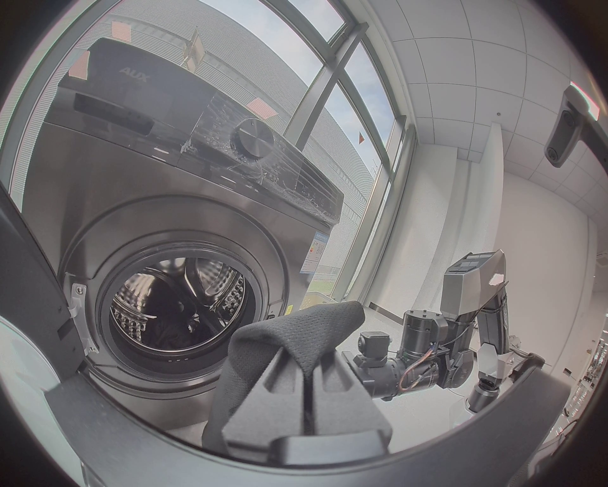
Estimate the camera's range to the surface at (220, 251).
A: 1080 millimetres
B: 247 millimetres
C: 2257 millimetres
D: 517 millimetres
B

Determine whether the surface at (184, 226) or the surface at (353, 141) is closer to the camera.
A: the surface at (353, 141)
B: the surface at (184, 226)
B

Please compute the straight-line distance between the surface at (422, 304) and the surface at (220, 251).
A: 2531 millimetres
B: 4385 millimetres
A

Please tell me whether the surface at (300, 182) or the surface at (218, 100) is farther from the camera.
A: the surface at (300, 182)
B: the surface at (218, 100)
A

In terms of distance to the camera, which is greater: the surface at (233, 253) or the surface at (422, 304)?
A: the surface at (233, 253)
B: the surface at (422, 304)
B

